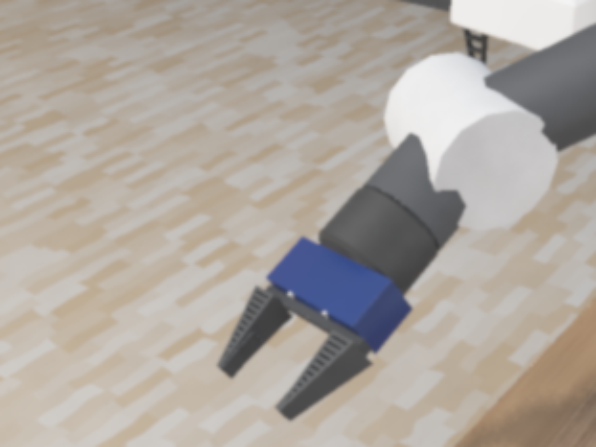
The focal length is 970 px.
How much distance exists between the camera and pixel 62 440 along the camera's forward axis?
1.711m

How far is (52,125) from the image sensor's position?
2709 millimetres

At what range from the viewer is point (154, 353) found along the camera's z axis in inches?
74.27

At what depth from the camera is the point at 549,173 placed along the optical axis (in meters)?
0.583

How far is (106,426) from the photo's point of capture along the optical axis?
5.677 ft
